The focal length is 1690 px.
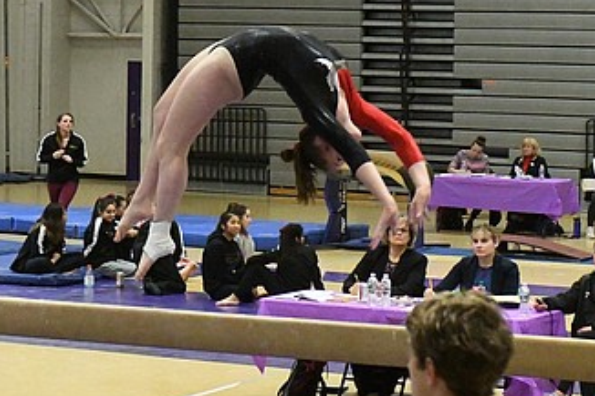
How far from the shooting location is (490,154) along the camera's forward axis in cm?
2370

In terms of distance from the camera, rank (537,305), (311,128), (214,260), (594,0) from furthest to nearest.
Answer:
(594,0)
(214,260)
(537,305)
(311,128)

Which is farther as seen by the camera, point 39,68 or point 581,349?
point 39,68

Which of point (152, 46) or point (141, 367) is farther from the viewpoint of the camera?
point (152, 46)

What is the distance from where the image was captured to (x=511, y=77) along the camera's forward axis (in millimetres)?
24075

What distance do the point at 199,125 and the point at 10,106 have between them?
69.0ft

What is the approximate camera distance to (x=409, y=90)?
24.7m

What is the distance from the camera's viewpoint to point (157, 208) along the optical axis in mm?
6646

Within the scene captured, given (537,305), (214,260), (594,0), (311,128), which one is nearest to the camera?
(311,128)

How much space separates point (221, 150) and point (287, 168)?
1171 millimetres

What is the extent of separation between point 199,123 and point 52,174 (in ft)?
37.9

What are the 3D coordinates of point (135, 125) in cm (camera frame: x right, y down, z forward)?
(-260, -117, 2715)

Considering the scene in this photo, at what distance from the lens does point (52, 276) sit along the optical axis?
49.7ft

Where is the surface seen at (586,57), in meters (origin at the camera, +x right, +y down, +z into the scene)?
(4.05, -1.97, 23.63)

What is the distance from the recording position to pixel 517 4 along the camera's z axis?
942 inches

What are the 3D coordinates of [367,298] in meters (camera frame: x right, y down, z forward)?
(0.44, 0.63, 10.71)

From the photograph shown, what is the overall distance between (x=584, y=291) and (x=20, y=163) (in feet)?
60.2

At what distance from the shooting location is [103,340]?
282 inches

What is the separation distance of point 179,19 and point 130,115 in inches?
90.0

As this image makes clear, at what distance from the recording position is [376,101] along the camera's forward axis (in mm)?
24828

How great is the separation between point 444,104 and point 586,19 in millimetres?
2443

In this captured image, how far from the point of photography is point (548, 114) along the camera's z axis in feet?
78.2
